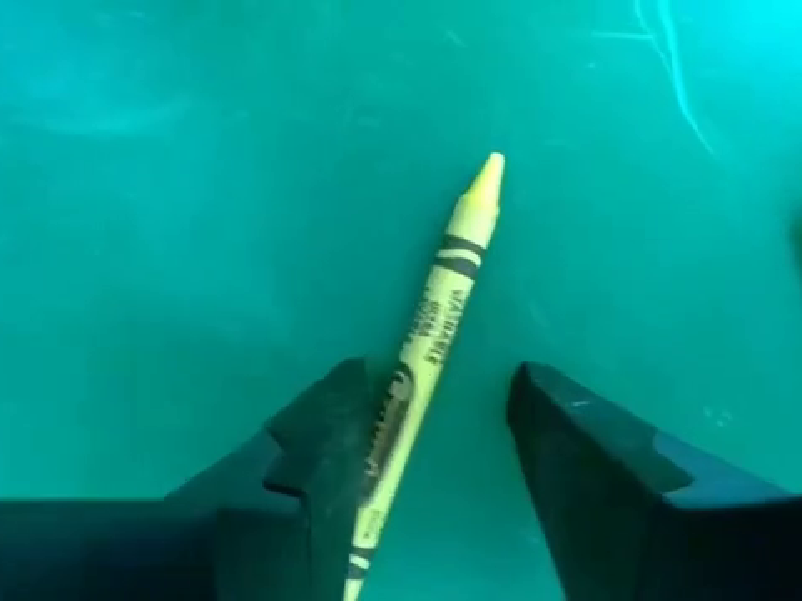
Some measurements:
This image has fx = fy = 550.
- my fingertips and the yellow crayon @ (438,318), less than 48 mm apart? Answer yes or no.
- Yes.
